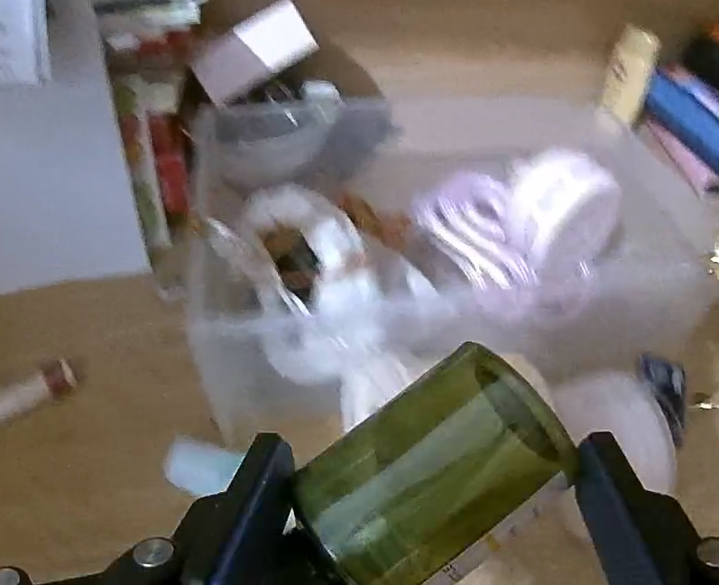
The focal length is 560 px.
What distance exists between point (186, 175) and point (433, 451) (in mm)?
260

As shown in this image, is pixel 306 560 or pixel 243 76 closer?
pixel 306 560

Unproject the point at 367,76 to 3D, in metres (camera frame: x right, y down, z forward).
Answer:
(0.003, -0.163, 0.397)

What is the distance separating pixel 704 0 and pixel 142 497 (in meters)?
0.581

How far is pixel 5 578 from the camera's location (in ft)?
0.225

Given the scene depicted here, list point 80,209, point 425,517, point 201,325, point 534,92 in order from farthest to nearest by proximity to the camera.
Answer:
1. point 534,92
2. point 80,209
3. point 201,325
4. point 425,517

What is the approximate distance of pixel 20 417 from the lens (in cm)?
23.2

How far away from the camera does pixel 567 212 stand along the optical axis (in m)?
0.264

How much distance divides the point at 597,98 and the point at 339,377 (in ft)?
1.271

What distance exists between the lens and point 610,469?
0.089 metres

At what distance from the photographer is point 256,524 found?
3.46 inches

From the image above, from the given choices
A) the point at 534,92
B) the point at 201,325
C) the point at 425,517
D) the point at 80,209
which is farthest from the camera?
the point at 534,92

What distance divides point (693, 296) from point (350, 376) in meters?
0.174

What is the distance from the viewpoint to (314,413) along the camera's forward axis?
24.8 centimetres

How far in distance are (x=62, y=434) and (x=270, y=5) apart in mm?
289

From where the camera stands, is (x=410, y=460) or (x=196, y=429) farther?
(x=196, y=429)

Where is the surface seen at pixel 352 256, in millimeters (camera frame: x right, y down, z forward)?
(-3, -15, 229)

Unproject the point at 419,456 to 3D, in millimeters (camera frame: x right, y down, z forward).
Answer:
(11, 30, 99)

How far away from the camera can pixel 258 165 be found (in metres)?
0.316

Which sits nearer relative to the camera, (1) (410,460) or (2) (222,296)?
(1) (410,460)

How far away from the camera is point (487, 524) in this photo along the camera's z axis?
0.095 meters

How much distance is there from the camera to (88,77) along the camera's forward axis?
22.3cm

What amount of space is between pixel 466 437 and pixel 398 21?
1.157ft
